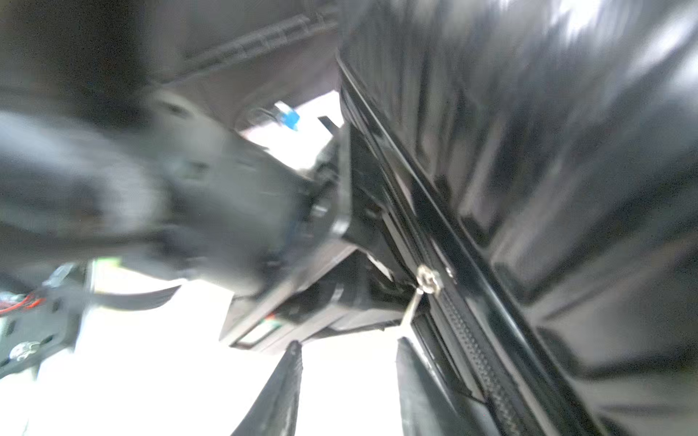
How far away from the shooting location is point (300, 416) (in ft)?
0.607

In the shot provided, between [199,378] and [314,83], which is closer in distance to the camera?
[199,378]

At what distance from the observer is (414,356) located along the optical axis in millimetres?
81

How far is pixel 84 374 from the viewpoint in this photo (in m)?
0.223

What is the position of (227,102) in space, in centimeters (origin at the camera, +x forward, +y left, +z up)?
(35.1, 17.0, 15.0)

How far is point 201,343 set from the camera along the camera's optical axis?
226 mm

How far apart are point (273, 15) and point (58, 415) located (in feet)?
1.426

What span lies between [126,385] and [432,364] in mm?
259

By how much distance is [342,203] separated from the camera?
77 millimetres

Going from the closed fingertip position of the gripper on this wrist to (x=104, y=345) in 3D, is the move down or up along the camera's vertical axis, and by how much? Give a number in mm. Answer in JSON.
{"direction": "down", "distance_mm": 68}

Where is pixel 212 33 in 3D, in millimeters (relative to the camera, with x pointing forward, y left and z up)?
(295, 160, 203)

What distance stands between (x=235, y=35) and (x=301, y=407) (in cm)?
38.1

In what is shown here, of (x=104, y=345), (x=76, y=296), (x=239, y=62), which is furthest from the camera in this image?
(x=239, y=62)

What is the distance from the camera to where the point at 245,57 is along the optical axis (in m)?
0.323

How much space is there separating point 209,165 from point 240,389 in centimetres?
19.8

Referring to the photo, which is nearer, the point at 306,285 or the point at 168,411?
the point at 306,285

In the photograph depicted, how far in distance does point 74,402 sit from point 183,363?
94 millimetres

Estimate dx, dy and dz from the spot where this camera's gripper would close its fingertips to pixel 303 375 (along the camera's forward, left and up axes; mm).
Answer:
(105, 35, -73)

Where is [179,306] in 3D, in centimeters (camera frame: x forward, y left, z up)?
(24.9, 16.9, -8.8)

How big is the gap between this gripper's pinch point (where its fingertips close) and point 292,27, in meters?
0.372

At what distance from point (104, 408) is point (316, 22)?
0.448 m

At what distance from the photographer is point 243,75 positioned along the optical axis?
0.335m

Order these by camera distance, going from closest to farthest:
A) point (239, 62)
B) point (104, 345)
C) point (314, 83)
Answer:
point (104, 345), point (239, 62), point (314, 83)

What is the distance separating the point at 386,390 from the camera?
18.8 cm

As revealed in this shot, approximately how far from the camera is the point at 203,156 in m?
0.076

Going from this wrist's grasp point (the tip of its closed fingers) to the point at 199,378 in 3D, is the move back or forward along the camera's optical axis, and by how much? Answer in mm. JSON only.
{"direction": "forward", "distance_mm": 114}
